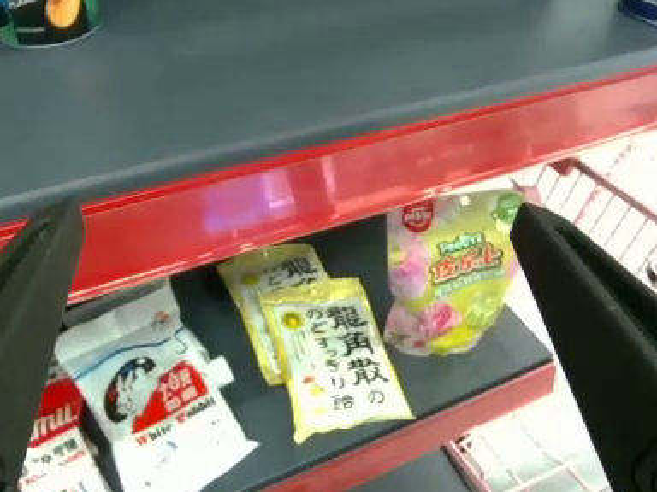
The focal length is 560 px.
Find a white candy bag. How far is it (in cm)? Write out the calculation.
Pixel: (141, 366)
Endpoints: (116, 307), (199, 489)
Size in pixels = sqrt((199 - 116)^2 + (489 - 307)^2) = 200 px
Real size: about 21.1 cm
Depth = focal length * real size / size in pixels = 560 * 21.1 / 200 = 59.1 cm
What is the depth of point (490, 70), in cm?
30.5
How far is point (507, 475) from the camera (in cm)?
100.2
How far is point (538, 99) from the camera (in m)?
0.30
